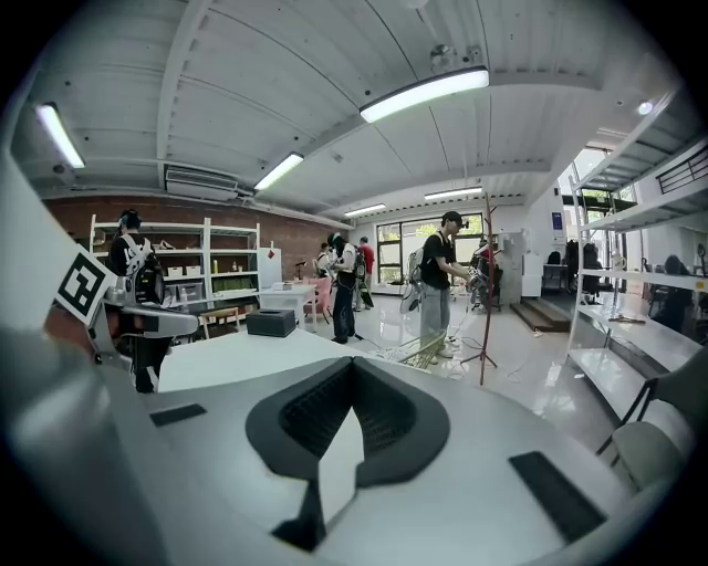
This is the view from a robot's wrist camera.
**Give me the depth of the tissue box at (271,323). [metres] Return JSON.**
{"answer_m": 0.68}

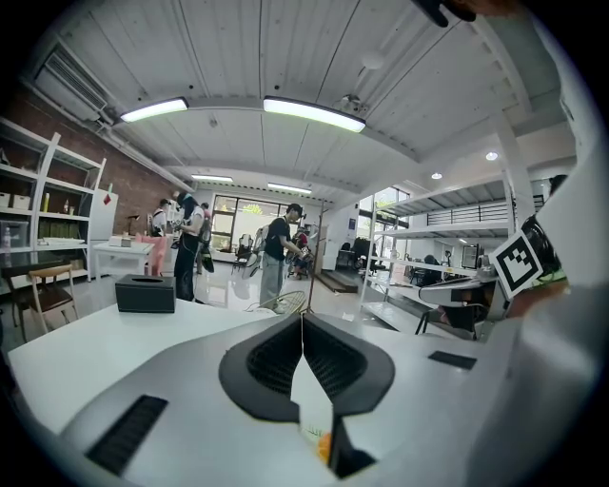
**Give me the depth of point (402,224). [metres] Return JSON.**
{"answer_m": 6.49}

